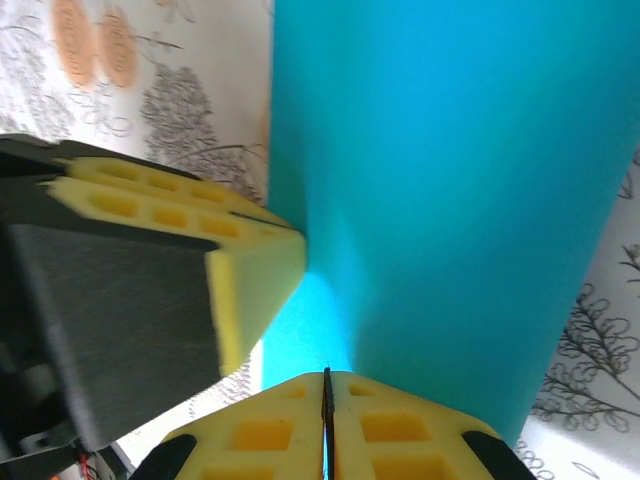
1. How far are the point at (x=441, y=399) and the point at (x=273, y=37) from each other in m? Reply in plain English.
0.103 metres or so.
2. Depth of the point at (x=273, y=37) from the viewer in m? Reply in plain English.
Around 0.102 metres.
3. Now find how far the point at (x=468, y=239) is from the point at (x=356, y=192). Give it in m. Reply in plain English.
Roughly 0.030 metres.
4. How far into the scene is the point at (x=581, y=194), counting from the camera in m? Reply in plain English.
0.067 metres from the camera.
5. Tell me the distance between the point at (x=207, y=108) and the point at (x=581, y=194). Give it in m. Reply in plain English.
They're about 0.109 metres apart.
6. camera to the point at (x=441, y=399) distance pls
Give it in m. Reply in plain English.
The point at (x=441, y=399) sits about 0.098 metres away.
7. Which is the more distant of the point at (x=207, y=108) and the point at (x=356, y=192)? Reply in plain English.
I think the point at (x=207, y=108).
